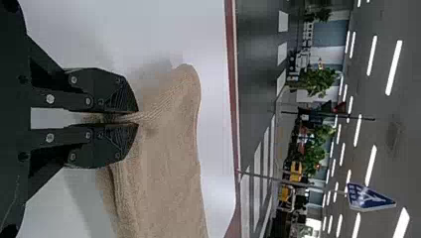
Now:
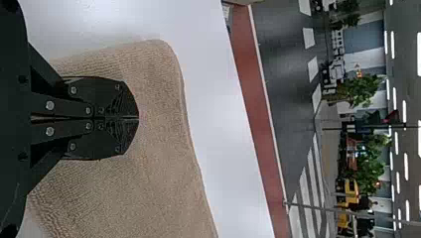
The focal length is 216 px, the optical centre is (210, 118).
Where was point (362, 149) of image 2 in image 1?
[311, 136]
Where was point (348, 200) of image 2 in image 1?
[291, 178]
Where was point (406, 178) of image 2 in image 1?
[340, 165]
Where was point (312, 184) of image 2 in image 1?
[264, 158]
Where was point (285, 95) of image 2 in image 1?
[253, 71]
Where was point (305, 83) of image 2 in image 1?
[272, 66]
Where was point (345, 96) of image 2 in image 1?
[305, 84]
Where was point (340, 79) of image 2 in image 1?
[303, 68]
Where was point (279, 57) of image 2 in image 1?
[253, 32]
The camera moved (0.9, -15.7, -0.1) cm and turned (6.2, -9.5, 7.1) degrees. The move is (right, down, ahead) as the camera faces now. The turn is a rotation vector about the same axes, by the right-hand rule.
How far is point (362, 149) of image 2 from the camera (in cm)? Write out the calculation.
In image 1: (311, 136)
Lens distortion: small
Corrected for the turn = (311, 136) rotated by (-6.2, 9.5, -7.1) degrees = (364, 146)
Shift in y = 146 - 149 = -3 px, too small to triangulate
Depth by eye: about 1113.2 cm
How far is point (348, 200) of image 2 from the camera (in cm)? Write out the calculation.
In image 1: (291, 178)
Lens distortion: small
Corrected for the turn = (291, 178) rotated by (-6.2, 9.5, -7.1) degrees = (348, 196)
Shift in y = 196 - 200 = -4 px, too small to triangulate
Depth by eye: about 766.6 cm
